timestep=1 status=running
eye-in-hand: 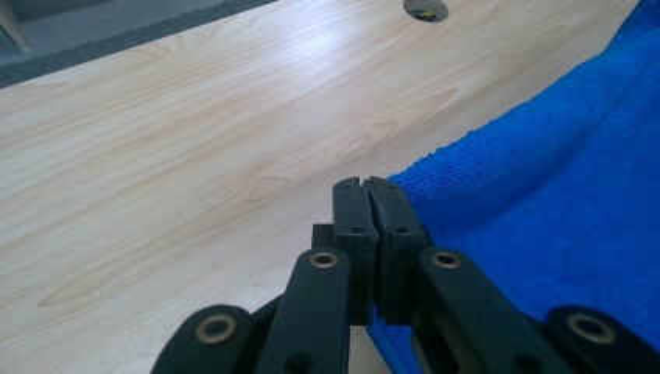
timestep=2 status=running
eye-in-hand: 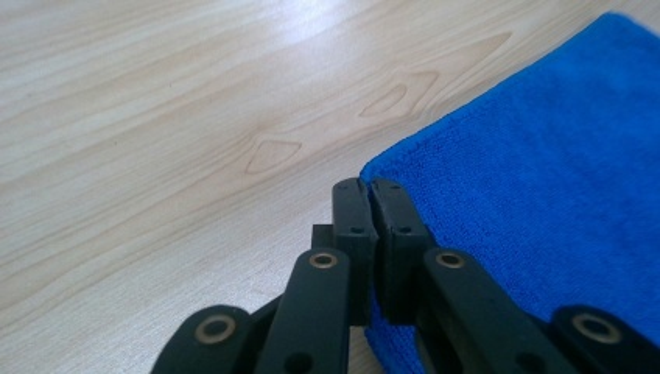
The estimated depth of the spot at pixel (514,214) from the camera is 6.4 inches.
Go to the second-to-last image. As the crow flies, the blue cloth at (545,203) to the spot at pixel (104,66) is 13.8 inches.
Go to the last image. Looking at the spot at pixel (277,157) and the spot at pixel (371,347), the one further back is the spot at pixel (277,157).
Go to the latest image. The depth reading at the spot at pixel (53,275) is 5.3 inches.
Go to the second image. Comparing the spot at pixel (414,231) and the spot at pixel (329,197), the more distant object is the spot at pixel (329,197).
